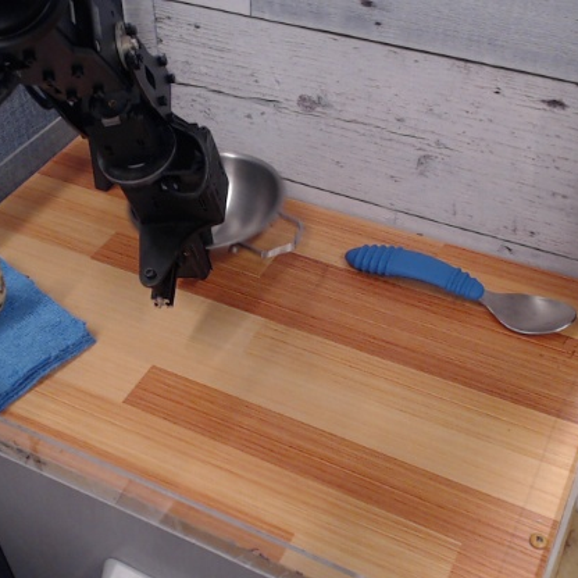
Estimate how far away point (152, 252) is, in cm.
43.9
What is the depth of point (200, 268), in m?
0.479
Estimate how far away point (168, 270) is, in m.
0.454
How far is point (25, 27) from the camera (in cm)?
27.5
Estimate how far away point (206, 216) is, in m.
0.439
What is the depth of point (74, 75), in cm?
32.9
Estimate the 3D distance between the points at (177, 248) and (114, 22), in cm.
12.7
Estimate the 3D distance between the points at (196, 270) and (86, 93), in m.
0.145
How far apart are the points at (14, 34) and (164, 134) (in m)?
0.140
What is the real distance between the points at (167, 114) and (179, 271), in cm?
12.0
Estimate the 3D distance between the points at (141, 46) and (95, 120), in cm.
4.0
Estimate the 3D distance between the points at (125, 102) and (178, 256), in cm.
10.3
